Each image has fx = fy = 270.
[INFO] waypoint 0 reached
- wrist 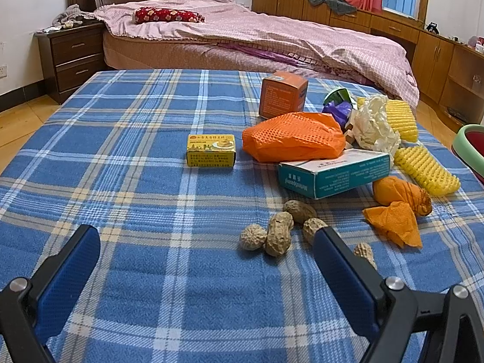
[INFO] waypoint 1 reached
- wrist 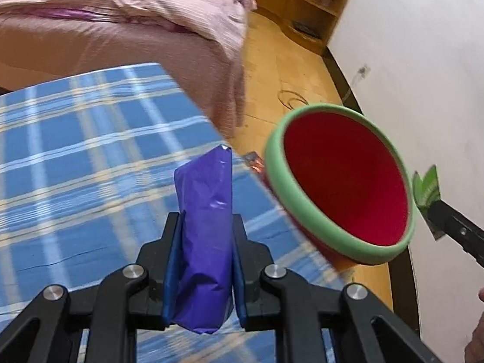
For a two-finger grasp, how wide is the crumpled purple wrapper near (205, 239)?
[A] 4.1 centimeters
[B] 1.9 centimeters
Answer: [B] 1.9 centimeters
